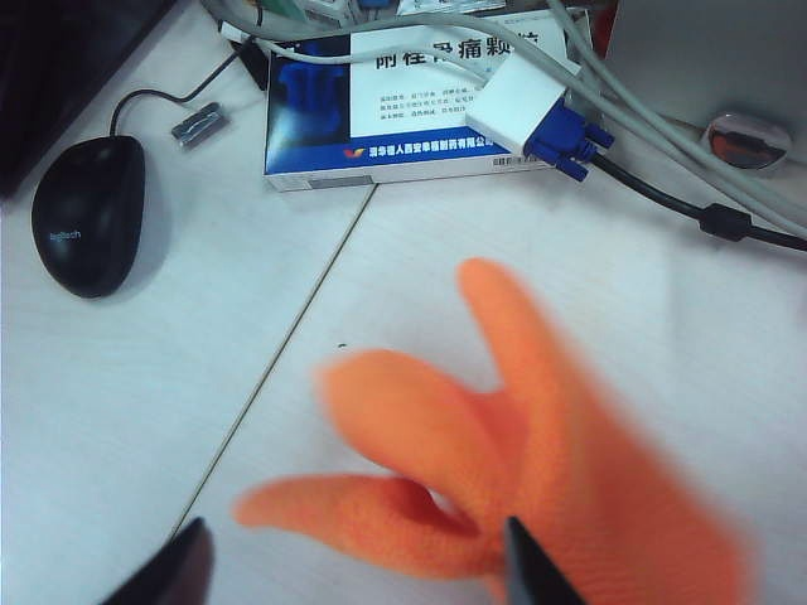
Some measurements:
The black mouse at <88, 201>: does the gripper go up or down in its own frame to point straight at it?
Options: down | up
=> down
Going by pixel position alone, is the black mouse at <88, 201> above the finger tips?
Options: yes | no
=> yes
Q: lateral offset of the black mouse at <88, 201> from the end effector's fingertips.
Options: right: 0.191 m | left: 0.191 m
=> left: 0.191 m
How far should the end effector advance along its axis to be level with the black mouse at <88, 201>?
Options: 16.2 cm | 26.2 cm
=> 26.2 cm
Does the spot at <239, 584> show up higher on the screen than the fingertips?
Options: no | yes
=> no
